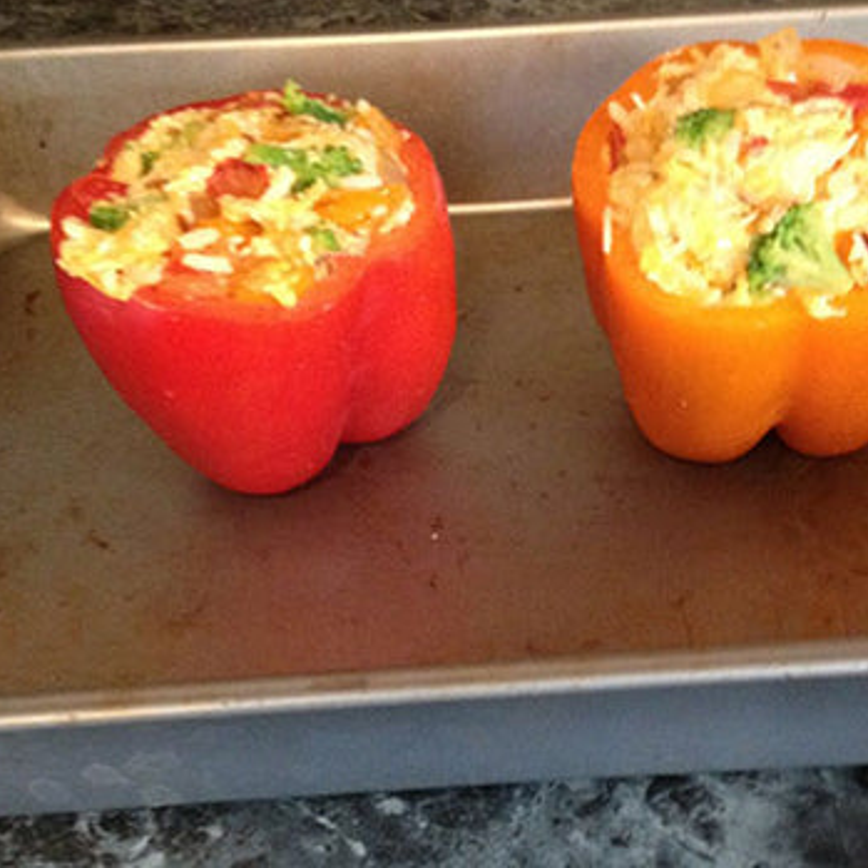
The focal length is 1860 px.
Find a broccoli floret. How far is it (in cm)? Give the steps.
Pixel: (797, 257)
Edge pixels: (752, 247), (844, 264)
Size in pixels = sqrt((844 - 752)^2 + (264 - 247)^2) = 94 px
Physical size: about 1.9 cm
Distance = focal length * physical size / size in pixels = 1860 * 1.9 / 94 = 37.6 cm
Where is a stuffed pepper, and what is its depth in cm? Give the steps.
Pixel: (777, 240)
Edge pixels: (742, 453), (807, 41)
Size in pixels = sqrt((807 - 742)^2 + (453 - 41)^2) = 417 px
Physical size: about 8.9 cm
Distance = focal length * physical size / size in pixels = 1860 * 8.9 / 417 = 39.7 cm
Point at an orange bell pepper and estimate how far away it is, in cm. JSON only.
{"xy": [767, 339], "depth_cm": 39.8}
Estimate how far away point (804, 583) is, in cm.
41.7
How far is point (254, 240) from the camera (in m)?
0.39
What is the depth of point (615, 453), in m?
0.45
